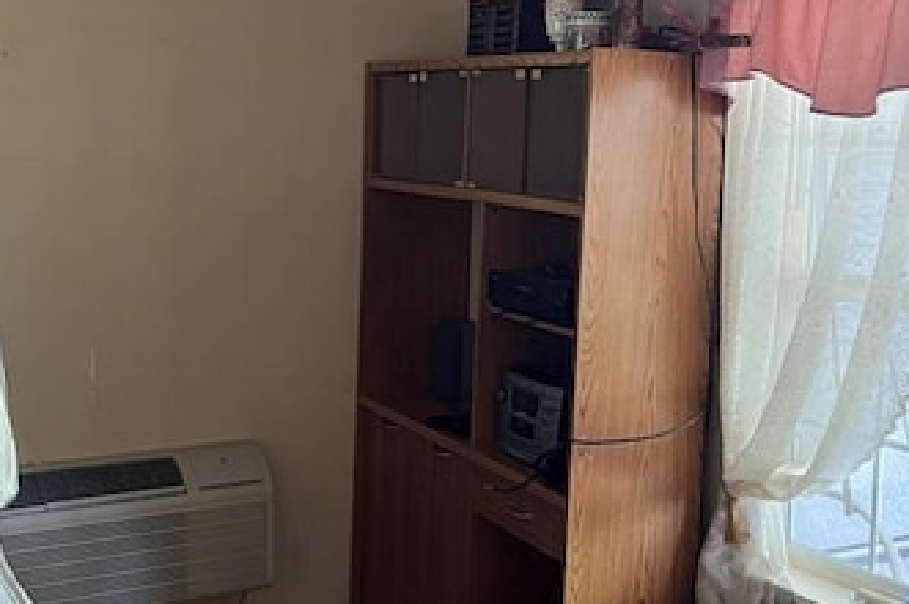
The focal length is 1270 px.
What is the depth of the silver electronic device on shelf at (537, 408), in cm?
305.9
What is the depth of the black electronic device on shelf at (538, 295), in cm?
300.2
